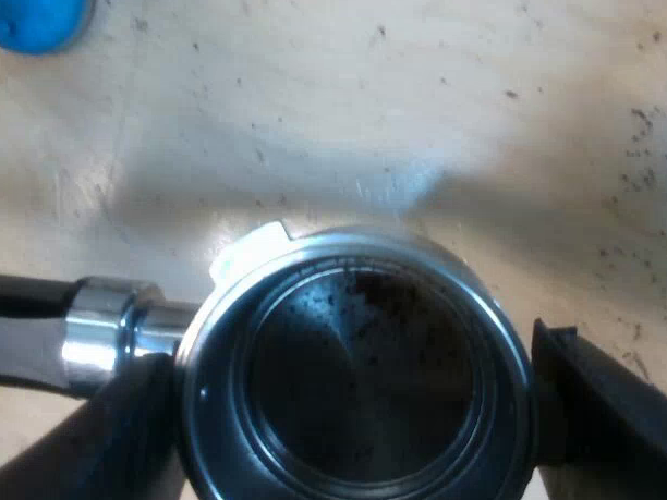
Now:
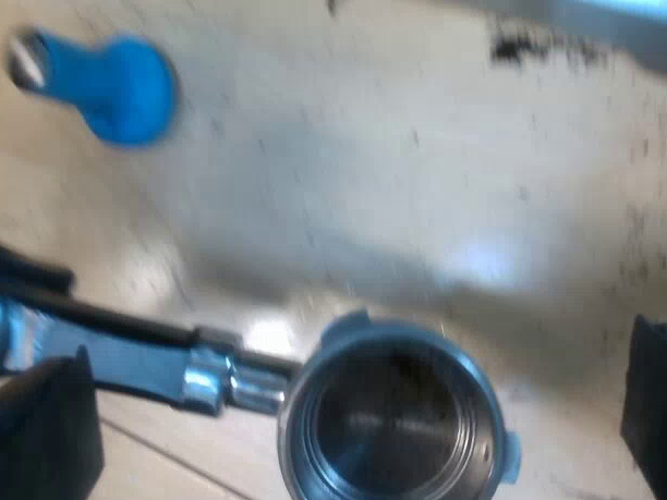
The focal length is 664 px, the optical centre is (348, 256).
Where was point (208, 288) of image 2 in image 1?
[143, 216]
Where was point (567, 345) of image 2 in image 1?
[558, 268]
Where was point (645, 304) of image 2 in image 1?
[649, 217]
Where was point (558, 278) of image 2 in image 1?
[549, 190]
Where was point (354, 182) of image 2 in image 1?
[306, 83]
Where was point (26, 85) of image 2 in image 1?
out of view
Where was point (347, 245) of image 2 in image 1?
[301, 161]
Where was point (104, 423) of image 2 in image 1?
hidden
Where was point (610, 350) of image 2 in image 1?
[608, 271]
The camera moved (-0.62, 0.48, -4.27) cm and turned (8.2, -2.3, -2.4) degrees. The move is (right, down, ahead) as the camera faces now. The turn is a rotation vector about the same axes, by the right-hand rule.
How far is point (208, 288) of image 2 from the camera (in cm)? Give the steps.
Match in image 1: (143, 216)
Lens distortion: small
Corrected for the turn = (143, 216) rotated by (-8.2, 2.3, 2.4) degrees = (172, 303)
Parallax in x = 172 - 208 = -36 px
Pixels from centre = 172 - 348 = -176 px
Depth = (focal length * move right - pixels from centre * move ahead) / parallax = (664 * (-0.62) - (-176) * (-4.27)) / (-36) = (-411.68 - 751.52) / (-36) = -1163.2 / (-36) = 32.3 cm
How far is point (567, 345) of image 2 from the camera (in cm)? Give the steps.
Match in image 1: (558, 268)
Lens distortion: small
Corrected for the turn = (558, 268) rotated by (-8.2, 2.3, 2.4) degrees = (588, 374)
Parallax in y = 374 - 345 = 29 px
Pixels from centre = 374 - 256 = 118 px
Depth = (focal length * move down - pixels from centre * move ahead) / parallax = (664 * 0.48 - 118 * (-4.27)) / 29 = (318.72 - (-503.86)) / 29 = 822.58 / 29 = 28.4 cm
